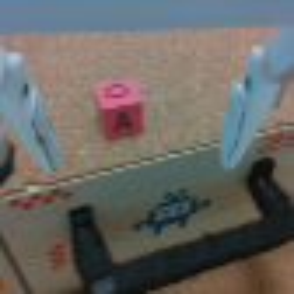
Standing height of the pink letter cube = 1.4 inches
